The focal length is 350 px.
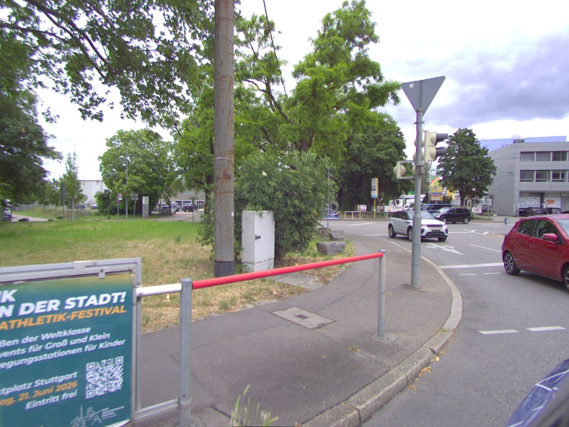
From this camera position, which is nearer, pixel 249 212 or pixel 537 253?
pixel 249 212

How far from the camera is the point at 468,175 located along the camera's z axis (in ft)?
150

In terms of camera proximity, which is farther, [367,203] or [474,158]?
[367,203]

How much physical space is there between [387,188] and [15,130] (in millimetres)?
41508

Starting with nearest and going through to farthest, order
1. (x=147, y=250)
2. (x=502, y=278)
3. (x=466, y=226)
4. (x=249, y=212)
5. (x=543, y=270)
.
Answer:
1. (x=249, y=212)
2. (x=543, y=270)
3. (x=502, y=278)
4. (x=147, y=250)
5. (x=466, y=226)

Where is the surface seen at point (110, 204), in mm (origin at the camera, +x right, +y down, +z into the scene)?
(-28600, -1483, 56343)

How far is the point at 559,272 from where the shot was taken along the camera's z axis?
24.0ft

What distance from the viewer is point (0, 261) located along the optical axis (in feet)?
27.8

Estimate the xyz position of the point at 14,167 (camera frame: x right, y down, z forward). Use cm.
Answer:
(-1950, -321, 2430)

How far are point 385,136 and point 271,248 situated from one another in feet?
142

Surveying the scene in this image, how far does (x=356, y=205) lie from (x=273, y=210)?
41160 millimetres

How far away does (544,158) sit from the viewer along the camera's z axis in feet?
209

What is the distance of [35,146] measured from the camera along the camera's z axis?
90.0 ft

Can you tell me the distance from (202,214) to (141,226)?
17.4 metres

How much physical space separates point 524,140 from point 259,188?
7114 centimetres

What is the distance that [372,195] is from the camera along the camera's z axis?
4694cm

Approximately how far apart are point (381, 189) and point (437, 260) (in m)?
39.1

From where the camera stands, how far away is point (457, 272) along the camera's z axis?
946 centimetres

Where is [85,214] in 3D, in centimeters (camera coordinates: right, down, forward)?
(-3581, 8, 6149)

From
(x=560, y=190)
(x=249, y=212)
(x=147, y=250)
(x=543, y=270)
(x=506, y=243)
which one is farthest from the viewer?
(x=560, y=190)

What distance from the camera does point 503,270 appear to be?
9.55m

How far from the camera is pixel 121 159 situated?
167 feet

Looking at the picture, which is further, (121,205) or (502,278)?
(121,205)
